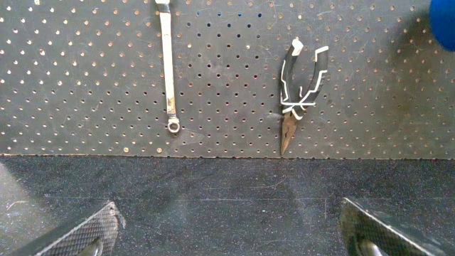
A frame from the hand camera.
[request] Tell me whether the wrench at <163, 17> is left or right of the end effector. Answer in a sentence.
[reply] Relative to my fingers, the wrench at <163, 17> is on my left.
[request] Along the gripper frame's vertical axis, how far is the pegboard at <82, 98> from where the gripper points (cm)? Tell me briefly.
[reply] Shift 3.6 centimeters down.
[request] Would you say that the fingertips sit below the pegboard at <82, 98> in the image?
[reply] Yes.
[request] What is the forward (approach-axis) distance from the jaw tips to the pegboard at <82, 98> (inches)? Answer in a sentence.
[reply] The fingertips would draw even with the pegboard at <82, 98> after a forward move of 9.2 inches.
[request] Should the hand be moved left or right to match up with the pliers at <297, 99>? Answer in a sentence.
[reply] Relative to my fingers, the pliers at <297, 99> is on my right.
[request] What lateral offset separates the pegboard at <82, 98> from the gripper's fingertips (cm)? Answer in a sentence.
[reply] In the left-right direction, the pegboard at <82, 98> is displaced from the claw by 21.9 centimeters left.
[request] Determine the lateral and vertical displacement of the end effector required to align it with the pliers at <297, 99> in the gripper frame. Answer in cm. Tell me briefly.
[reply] The gripper should go 9.3 centimeters right and 3.8 centimeters down.
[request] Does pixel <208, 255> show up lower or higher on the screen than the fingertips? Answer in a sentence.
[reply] Pixel <208, 255> is lower in the frame.
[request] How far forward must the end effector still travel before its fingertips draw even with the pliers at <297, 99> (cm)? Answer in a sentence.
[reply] The forward distance from the fingertips along the tool axis to the pliers at <297, 99> is 25.8 centimeters.
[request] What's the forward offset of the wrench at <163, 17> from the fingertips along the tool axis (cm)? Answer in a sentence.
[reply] The remaining forward travel before the fingers are even with the wrench at <163, 17> is 23.9 centimeters.
